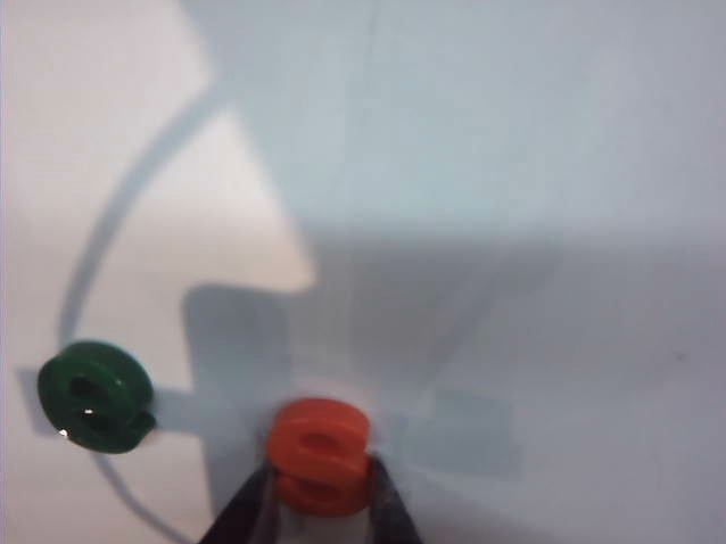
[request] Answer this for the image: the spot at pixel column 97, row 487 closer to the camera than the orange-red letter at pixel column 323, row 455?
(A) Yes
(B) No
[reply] B
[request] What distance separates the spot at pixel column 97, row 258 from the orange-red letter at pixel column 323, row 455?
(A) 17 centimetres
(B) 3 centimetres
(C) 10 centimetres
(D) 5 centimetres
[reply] D
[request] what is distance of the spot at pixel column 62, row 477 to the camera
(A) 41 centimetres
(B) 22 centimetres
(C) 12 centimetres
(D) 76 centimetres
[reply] C
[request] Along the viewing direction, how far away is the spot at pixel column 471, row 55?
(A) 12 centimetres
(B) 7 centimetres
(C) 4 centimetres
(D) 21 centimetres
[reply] B
